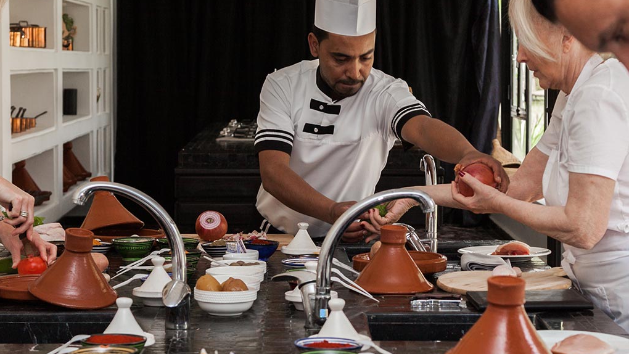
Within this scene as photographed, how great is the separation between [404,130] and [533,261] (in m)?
0.88

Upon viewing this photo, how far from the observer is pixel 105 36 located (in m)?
9.29

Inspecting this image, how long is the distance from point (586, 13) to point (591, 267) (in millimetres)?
1563

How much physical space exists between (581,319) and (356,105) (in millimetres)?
1732

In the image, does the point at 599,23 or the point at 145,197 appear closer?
the point at 599,23

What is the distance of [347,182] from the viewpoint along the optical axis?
12.6 ft

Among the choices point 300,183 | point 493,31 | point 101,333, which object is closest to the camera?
point 101,333

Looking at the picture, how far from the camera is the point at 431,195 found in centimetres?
261

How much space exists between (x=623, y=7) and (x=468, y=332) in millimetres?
798

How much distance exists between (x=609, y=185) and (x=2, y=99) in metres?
4.15

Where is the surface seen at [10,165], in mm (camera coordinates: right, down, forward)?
(-1632, -61, 5837)

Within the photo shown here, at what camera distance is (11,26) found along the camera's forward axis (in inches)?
251

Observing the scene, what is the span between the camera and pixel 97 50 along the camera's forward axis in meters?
8.76

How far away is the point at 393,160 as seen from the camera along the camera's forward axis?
5855mm

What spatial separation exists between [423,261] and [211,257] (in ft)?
2.11

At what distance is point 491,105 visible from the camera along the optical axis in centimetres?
874

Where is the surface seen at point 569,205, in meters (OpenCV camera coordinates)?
(0.57, 0.06, 2.33)

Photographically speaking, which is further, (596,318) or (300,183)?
(300,183)

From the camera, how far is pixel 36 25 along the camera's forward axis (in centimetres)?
706

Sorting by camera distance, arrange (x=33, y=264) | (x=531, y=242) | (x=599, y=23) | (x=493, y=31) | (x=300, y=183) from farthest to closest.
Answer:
(x=493, y=31)
(x=531, y=242)
(x=300, y=183)
(x=33, y=264)
(x=599, y=23)

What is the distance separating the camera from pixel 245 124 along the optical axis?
8.56 m

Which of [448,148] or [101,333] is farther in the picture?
[448,148]

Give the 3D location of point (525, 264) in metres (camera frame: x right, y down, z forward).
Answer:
(0.61, 0.25, 2.98)
